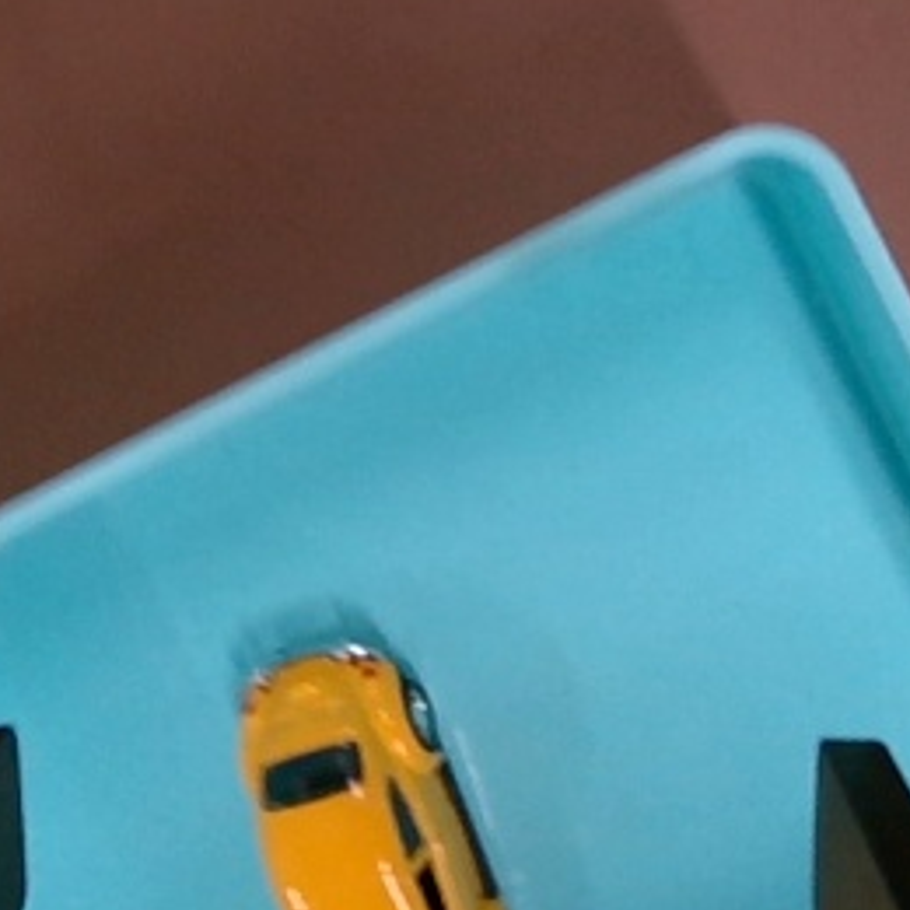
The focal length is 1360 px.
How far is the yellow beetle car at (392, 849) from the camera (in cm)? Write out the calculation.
Physical size ~ 4.8 cm
Endpoints: (278, 894), (467, 820)
Size in pixels = sqrt((467 - 278)**2 + (894 - 820)**2) = 203 px
Distance = focal length * physical size / size in pixels = 1360 * 4.8 / 203 = 32.2 cm
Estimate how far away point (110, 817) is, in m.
0.359
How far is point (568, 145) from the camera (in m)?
0.319
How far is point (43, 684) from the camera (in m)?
0.357
